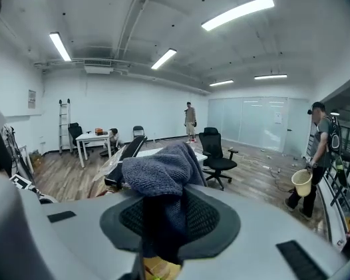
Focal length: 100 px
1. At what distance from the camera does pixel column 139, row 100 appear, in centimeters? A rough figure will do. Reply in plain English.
The camera is separated from pixel column 139, row 100 by 400cm.
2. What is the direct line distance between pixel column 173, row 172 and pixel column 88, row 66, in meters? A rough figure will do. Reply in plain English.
Between pixel column 173, row 172 and pixel column 88, row 66, the distance is 4.14m.
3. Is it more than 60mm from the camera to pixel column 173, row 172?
yes
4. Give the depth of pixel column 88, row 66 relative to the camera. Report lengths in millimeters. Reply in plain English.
Pixel column 88, row 66 has a depth from the camera of 2111mm.
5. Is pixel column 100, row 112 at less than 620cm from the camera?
yes
